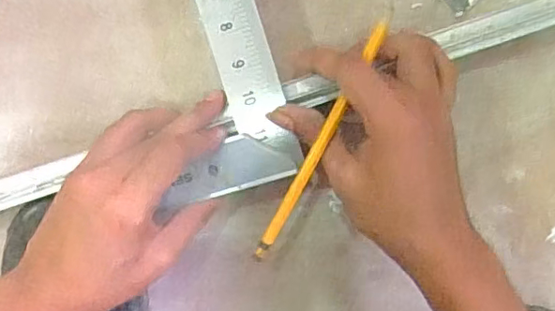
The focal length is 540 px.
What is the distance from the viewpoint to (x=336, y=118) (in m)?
0.328

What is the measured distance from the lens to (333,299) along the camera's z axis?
0.432 m

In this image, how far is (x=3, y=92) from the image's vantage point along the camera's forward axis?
41.6 cm

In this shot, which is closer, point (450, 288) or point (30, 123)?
point (450, 288)

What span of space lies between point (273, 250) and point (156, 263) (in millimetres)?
113

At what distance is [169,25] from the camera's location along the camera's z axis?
0.402m

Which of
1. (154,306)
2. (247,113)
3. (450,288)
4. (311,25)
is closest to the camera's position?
(450,288)

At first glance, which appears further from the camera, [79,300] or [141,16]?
[141,16]

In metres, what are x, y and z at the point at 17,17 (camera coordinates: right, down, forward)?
(-0.194, -0.103, 0.404)

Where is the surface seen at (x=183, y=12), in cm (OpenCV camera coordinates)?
(-6.9, -10.5, 39.9)

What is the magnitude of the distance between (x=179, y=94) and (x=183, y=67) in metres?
0.020

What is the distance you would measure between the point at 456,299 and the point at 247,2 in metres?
0.221

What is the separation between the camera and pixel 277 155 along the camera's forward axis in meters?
0.362

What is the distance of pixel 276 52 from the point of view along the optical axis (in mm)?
398

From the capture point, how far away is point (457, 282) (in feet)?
1.008

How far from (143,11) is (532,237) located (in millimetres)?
341

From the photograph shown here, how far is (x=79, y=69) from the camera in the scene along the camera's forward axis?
1.344ft

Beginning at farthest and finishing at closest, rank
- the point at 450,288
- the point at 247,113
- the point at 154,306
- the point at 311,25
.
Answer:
the point at 154,306
the point at 311,25
the point at 247,113
the point at 450,288

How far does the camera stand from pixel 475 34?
0.355 meters

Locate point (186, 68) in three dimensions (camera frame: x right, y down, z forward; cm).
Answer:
(-6.9, -6.5, 40.8)

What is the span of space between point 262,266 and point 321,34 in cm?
18.6

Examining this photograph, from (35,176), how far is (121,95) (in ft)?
0.282

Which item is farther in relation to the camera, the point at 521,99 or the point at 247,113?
the point at 521,99
